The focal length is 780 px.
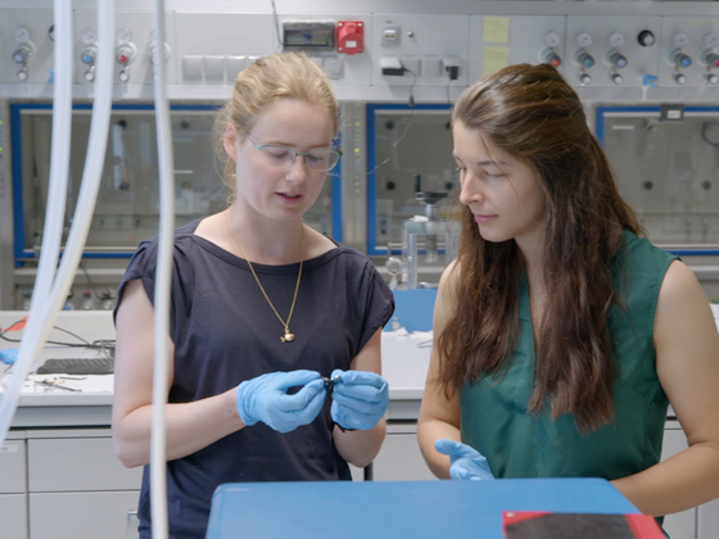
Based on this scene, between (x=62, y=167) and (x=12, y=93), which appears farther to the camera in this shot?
(x=12, y=93)

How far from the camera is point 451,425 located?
1.34 metres

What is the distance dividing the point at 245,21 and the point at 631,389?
2248mm

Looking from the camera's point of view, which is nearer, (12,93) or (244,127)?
(244,127)

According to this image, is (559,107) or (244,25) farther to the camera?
(244,25)

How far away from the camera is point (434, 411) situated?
134 centimetres

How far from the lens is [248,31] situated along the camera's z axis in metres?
2.94

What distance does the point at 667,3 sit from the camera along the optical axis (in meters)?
3.04

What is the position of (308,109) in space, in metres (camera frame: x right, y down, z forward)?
(-0.08, -0.25, 1.23)

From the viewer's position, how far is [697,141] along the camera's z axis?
4337 millimetres

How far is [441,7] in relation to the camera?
301cm

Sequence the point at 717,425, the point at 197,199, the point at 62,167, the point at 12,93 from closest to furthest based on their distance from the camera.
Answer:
1. the point at 62,167
2. the point at 717,425
3. the point at 12,93
4. the point at 197,199

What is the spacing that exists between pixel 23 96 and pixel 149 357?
82.8 inches

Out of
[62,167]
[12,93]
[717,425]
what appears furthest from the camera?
[12,93]

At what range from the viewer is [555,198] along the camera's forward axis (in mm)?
1192

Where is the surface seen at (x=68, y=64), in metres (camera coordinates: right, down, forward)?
(-0.17, -0.12, 0.46)

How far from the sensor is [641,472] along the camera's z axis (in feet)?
3.74

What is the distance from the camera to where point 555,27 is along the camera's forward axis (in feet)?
9.90

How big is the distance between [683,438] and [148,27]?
232 centimetres

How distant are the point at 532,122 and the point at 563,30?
6.79 ft

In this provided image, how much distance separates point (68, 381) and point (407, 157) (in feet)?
8.07

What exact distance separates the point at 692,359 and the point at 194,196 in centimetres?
346

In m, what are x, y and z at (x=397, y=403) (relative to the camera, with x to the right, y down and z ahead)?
(0.11, 0.39, 2.25)
